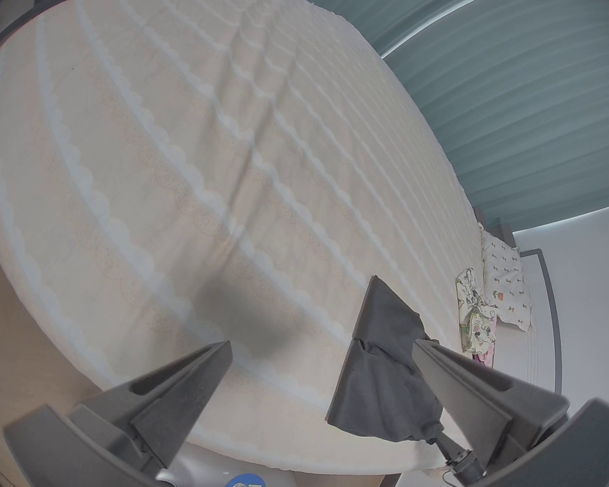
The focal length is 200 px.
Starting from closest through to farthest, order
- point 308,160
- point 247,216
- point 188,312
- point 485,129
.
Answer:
point 188,312, point 247,216, point 308,160, point 485,129

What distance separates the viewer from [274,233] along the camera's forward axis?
194 millimetres

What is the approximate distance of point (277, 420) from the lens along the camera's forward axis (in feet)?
0.47

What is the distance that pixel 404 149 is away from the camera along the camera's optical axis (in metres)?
0.48

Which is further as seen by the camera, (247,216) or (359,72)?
(359,72)

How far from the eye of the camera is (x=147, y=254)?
0.412ft

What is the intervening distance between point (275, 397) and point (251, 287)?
10.4cm

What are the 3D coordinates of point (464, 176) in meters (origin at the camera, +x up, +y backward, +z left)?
(0.545, -1.238, -1.262)

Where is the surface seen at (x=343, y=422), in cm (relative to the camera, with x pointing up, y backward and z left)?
(-19.7, -16.7, -4.0)

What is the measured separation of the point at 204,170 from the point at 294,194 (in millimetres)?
99

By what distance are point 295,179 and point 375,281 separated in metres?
0.17

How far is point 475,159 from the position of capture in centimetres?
109.8

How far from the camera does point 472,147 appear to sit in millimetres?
1060

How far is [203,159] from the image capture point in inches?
6.58

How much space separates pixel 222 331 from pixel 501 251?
1647 mm

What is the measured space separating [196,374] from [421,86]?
1.68 m

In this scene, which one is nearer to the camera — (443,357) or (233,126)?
(443,357)

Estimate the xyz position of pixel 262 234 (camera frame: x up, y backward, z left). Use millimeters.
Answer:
(8, -187, 40)

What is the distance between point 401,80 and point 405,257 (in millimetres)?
1435

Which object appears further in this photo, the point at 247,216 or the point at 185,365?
the point at 247,216

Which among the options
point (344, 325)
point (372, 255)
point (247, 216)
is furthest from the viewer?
point (372, 255)

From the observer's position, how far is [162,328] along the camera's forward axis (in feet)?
0.39

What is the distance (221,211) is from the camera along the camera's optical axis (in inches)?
6.58
